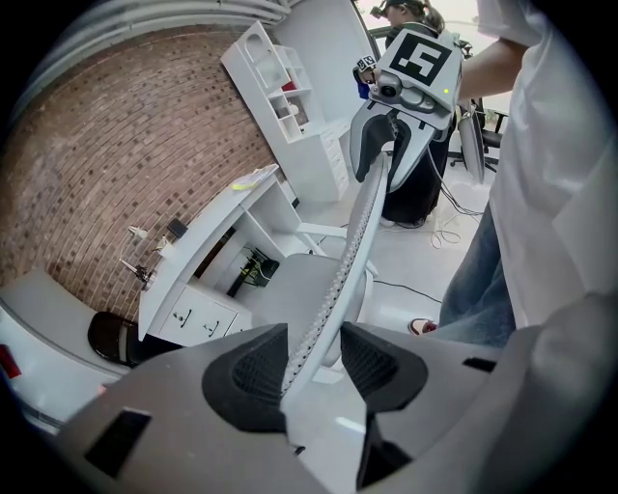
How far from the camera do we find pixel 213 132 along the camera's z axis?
913mm

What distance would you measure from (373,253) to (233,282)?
127.3cm

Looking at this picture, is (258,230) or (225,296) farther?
(225,296)

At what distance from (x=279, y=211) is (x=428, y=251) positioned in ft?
3.914

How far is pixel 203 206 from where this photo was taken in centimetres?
101.4

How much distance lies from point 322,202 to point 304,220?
1.095 ft

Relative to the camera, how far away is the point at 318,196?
169.3 cm

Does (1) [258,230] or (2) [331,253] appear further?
(2) [331,253]

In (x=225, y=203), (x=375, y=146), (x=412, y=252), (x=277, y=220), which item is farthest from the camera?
(x=277, y=220)

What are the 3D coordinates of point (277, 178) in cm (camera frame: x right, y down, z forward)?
(-39.6, -83.3, 159.1)

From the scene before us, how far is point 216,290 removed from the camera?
1095mm

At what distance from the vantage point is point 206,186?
3.275 ft

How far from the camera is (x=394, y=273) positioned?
895mm

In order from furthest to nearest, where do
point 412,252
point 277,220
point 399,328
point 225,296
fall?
1. point 277,220
2. point 225,296
3. point 412,252
4. point 399,328

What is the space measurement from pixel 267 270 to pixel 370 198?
126.0 cm

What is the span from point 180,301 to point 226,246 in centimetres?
63.7

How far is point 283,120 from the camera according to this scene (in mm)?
1170

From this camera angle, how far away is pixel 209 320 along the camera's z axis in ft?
2.220

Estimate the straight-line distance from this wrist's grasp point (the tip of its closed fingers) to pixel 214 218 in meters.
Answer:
0.844

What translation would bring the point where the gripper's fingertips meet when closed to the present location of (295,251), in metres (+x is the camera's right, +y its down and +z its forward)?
(-0.143, -0.030, 1.157)

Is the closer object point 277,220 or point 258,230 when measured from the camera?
point 258,230

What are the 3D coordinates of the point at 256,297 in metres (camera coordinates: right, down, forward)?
(-0.482, 0.431, 1.198)

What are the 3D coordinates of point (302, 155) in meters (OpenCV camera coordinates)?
(-0.087, -0.939, 1.322)

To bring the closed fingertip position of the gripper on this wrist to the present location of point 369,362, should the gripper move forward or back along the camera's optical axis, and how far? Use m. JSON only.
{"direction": "back", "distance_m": 0.040}

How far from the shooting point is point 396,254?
38.15 inches

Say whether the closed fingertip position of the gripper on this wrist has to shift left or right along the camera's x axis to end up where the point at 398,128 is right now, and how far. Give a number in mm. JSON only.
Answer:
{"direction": "right", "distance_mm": 111}

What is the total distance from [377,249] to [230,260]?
1.208 m
